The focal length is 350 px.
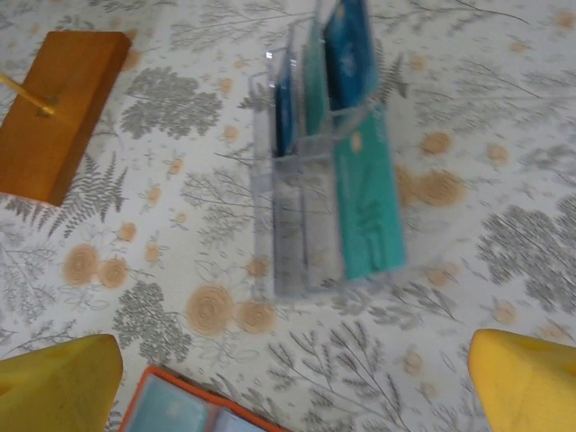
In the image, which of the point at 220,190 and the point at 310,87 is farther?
the point at 220,190

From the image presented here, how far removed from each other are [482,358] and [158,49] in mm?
436

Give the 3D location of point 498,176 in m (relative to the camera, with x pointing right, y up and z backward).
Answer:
(0.156, 0.029, -0.261)

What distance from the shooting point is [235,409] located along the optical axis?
0.849 ft

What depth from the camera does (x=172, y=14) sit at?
41.2 centimetres

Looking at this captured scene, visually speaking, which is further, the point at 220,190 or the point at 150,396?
the point at 220,190

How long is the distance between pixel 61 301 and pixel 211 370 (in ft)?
0.560

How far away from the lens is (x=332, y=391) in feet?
0.813

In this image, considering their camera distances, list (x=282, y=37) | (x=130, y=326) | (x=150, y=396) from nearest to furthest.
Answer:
(x=150, y=396) → (x=130, y=326) → (x=282, y=37)

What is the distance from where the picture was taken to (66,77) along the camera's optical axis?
40.1cm

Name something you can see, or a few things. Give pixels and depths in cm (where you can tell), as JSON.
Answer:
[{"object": "clear slotted rack", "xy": [306, 207]}, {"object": "teal card", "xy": [368, 202], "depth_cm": 18.3}]

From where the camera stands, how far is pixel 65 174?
14.42 inches

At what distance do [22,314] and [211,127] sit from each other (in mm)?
259

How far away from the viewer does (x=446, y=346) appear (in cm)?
23.7

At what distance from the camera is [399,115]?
0.975ft

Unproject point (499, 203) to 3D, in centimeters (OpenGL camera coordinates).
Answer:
(15.3, 0.9, -25.5)

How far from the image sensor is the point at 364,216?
0.186 m

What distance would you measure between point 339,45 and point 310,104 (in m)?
0.041
